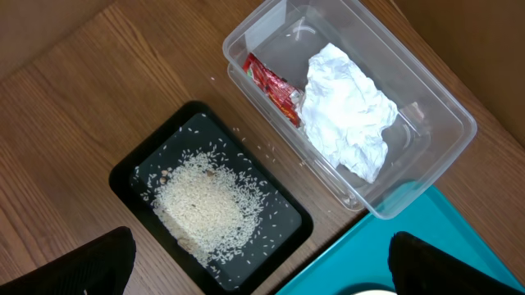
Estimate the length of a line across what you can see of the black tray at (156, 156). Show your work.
Real size ≈ 28.8 cm
Edges: (148, 138), (273, 271)
Apparent size = √((273 − 148)² + (271 − 138)²) = 183 px
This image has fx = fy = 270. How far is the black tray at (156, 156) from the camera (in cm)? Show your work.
Depth = focal length × real size / apparent size = 270 × 28.8 / 183 = 42.5 cm
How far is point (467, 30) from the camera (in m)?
0.402
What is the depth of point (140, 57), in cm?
44.8
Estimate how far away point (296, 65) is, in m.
0.448
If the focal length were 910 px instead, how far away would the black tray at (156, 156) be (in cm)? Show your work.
Depth = focal length × real size / apparent size = 910 × 28.8 / 183 = 143.2 cm
